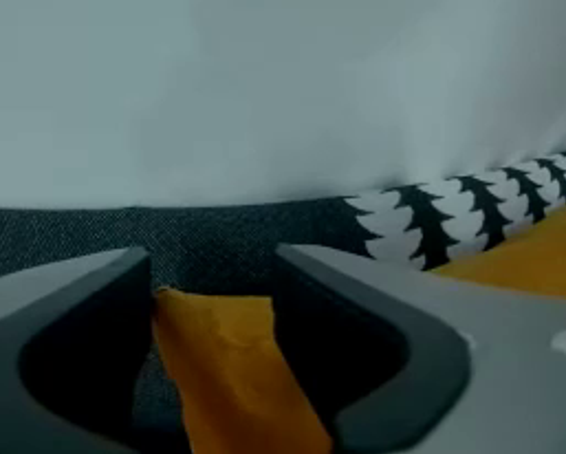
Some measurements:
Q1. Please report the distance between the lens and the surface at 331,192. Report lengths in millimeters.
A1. 236 mm

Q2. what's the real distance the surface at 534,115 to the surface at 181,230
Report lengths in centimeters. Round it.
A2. 31 cm

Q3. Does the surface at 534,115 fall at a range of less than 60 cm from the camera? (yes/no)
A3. Yes

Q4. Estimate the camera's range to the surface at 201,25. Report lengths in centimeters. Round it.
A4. 12 cm

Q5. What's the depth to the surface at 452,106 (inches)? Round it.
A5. 9 in

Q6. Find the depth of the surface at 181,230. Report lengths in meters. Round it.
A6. 0.19 m

